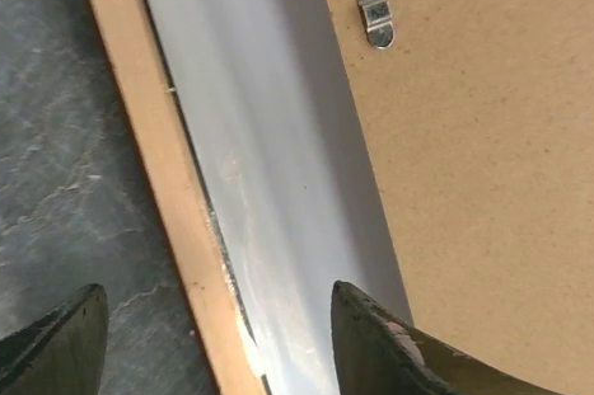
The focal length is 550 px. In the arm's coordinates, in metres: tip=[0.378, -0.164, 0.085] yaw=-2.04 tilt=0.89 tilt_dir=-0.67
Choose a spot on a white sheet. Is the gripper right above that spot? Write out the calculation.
White sheet: pixel (260, 147)
Where the gripper would land: (185, 275)
Gap right in the picture ≈ 0.035 m
Gap up in the picture ≈ 0.049 m
Picture right, in the arm's axes = (cos(yaw), sin(yaw)) = (cos(-2.04), sin(-2.04)) = (-0.452, -0.892)
Picture up, in the arm's axes = (-sin(yaw), cos(yaw)) = (0.892, -0.452)
Move = gap right × picture right + gap up × picture up = 0.035 × (-0.452, -0.892) + 0.049 × (0.892, -0.452) = (0.028, -0.053) m
New position = tip + move = (0.378, -0.164) + (0.028, -0.053) = (0.406, -0.217) m
Length of the move = √(0.028² + (-0.053)²) = 0.060 m
Lined up (within 0.02 m)? 0.060 ≥ 0.02, so no
